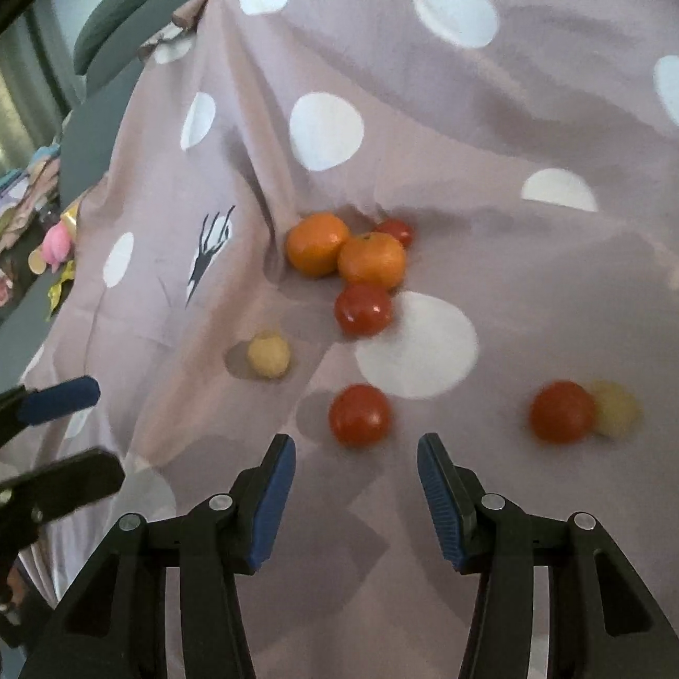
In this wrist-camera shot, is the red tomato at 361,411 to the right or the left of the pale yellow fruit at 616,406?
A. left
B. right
A. left
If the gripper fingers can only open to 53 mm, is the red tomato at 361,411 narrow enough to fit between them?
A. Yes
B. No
A. Yes
